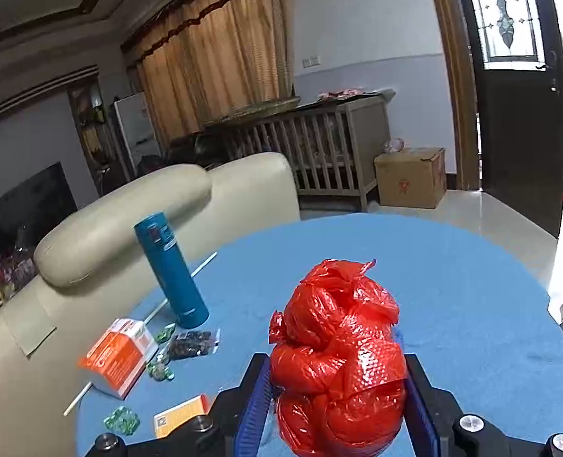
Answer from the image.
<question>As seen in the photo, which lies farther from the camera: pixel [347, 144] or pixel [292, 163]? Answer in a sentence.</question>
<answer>Pixel [292, 163] is further.</answer>
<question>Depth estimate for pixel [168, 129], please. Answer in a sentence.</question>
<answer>The camera is 4.03 meters from pixel [168, 129].</answer>
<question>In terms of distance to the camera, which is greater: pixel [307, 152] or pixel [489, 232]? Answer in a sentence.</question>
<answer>That would be pixel [307, 152].</answer>
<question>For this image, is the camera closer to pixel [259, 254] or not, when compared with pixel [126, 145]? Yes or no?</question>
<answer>Yes.</answer>
